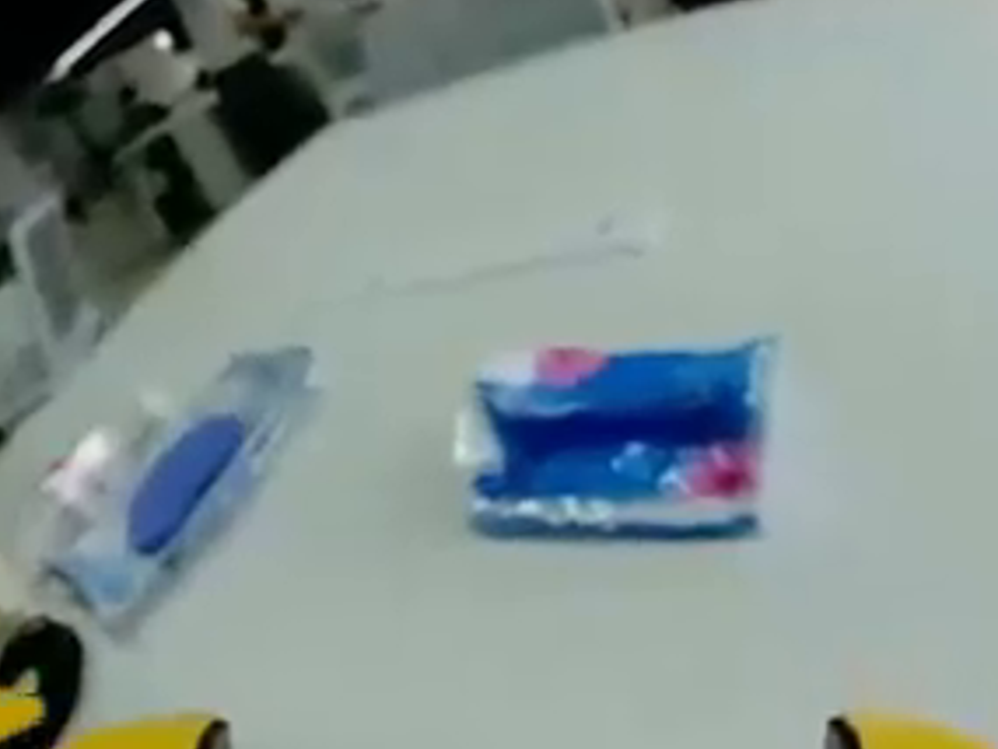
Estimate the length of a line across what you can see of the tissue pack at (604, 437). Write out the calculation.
Real size ≈ 13.4 cm
Edge pixels: (460, 437), (765, 437)
Size in the image = 765 - 460 = 305 px
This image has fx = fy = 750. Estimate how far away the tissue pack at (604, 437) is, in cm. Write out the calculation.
Depth = focal length * real size / size in the image = 750 * 13.4 / 305 = 33.0 cm
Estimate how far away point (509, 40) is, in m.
1.10
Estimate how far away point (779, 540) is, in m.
0.26
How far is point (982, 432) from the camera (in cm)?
24.6
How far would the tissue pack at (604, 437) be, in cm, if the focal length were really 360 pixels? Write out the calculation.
Depth = focal length * real size / size in the image = 360 * 13.4 / 305 = 15.8 cm
